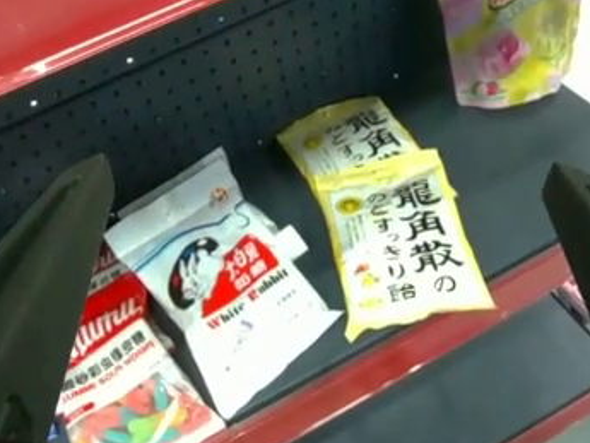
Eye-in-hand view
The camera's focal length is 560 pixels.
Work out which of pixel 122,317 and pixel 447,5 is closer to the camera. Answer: pixel 122,317
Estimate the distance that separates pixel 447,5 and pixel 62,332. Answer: approx. 23 in
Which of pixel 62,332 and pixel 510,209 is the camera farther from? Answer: pixel 510,209
